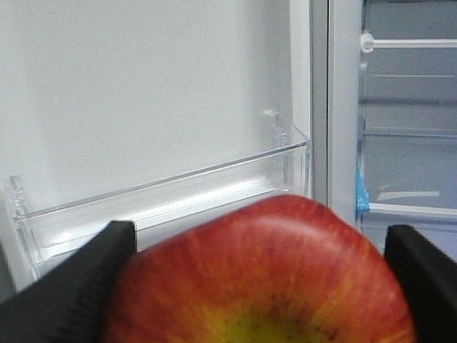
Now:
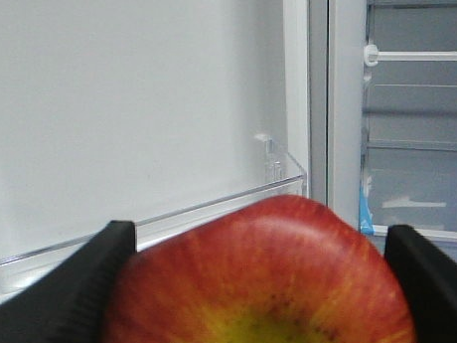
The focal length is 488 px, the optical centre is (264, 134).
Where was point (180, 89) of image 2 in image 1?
[198, 68]
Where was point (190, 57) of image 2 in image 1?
[207, 38]
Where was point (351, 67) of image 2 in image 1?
[348, 55]
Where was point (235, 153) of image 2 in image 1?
[246, 127]
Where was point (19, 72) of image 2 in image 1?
[62, 49]
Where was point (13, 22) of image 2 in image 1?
[58, 5]
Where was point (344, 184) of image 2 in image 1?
[342, 159]
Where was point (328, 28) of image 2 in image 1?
[328, 14]
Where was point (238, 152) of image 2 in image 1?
[248, 126]
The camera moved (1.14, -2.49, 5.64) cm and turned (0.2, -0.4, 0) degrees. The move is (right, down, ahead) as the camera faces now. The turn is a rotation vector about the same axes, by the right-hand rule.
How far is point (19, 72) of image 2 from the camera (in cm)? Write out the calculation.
In image 1: (62, 49)
Lens distortion: small
Corrected for the turn = (62, 49) rotated by (-0.2, 0.4, 0) degrees = (66, 51)
Shift in x = 66 − 19 = 47 px
Pixels from centre = 66 − 264 = -198 px
Depth = (focal length × move right − pixels from centre × move ahead) / shift = (488 × 1.14 − (-198) × 5.64) / 47 = (556.32 − (-1116.72)) / 47 = 1673.04 / 47 = 35.6 cm
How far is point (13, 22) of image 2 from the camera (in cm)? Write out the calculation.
In image 1: (58, 5)
Lens distortion: small
Corrected for the turn = (58, 5) rotated by (-0.2, 0.4, 0) degrees = (62, 7)
Shift in x = 62 − 13 = 49 px
Pixels from centre = 62 − 264 = -202 px
Depth = (focal length × move right − pixels from centre × move ahead) / shift = (488 × 1.14 − (-202) × 5.64) / 49 = (556.32 − (-1139.28)) / 49 = 1695.6 / 49 = 34.6 cm
